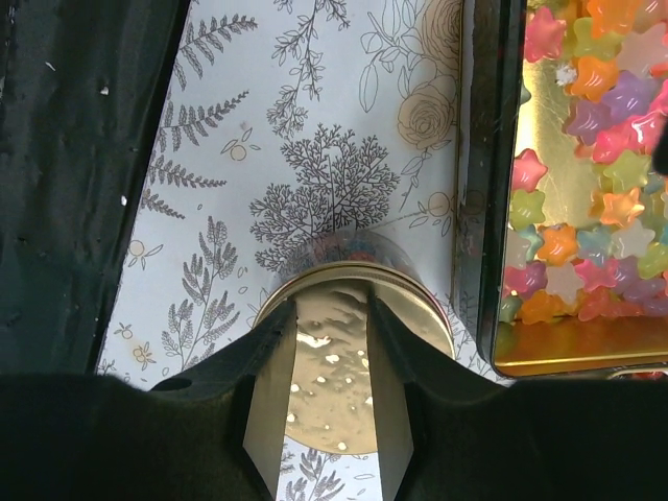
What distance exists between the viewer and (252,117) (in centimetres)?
19.0

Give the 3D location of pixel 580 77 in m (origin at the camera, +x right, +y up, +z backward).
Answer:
(0.109, 0.079, -0.180)

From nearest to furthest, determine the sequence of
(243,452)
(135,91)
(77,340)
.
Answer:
(243,452) → (135,91) → (77,340)

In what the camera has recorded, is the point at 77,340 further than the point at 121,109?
Yes

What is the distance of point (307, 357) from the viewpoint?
157 mm

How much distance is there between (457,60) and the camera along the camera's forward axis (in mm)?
184

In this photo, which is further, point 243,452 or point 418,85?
point 418,85

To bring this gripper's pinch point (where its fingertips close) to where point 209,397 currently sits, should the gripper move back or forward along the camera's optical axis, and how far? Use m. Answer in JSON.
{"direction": "back", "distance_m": 0.088}

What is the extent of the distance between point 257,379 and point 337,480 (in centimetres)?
23.1

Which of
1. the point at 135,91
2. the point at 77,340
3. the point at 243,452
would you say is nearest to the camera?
the point at 243,452

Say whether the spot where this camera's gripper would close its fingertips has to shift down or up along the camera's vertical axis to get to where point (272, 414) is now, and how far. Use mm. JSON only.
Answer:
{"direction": "down", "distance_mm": 18}

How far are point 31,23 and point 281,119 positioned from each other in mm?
112

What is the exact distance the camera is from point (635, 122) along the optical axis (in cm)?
18.4

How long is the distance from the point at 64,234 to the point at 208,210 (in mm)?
77

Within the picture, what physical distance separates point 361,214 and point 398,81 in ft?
0.210

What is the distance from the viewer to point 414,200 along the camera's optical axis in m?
0.206

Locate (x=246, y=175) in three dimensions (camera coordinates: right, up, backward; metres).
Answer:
(-0.042, 0.038, -0.199)

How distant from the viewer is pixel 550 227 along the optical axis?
0.205 m

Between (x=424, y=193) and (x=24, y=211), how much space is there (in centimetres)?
20.0

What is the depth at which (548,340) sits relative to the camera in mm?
203

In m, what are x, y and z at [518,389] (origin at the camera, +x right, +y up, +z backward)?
(0.016, -0.012, -0.035)

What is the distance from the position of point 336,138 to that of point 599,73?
0.119 metres

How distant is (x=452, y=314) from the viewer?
23.0cm

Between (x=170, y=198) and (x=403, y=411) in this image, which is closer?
(x=403, y=411)

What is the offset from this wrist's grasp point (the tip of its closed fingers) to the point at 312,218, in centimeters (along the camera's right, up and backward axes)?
(-1.0, 3.8, -5.8)

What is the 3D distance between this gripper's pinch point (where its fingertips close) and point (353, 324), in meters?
0.011

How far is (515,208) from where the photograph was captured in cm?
20.0
